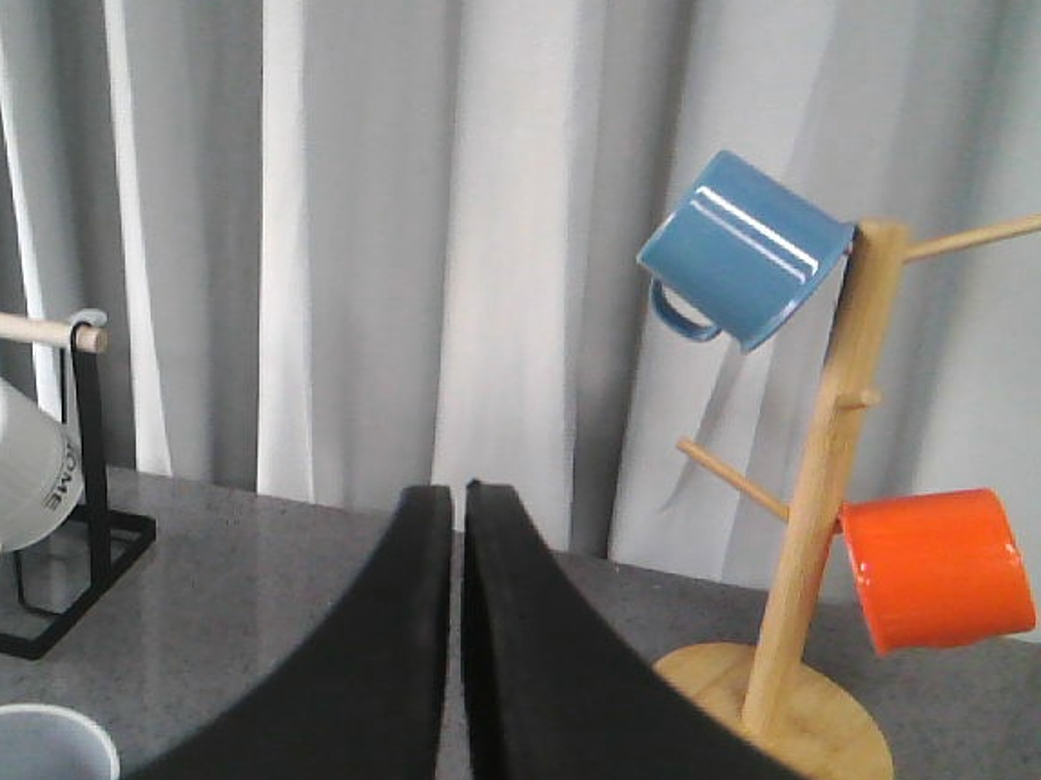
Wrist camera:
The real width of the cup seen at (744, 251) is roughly 6.5 centimeters.
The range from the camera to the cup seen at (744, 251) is 37.7 centimeters.
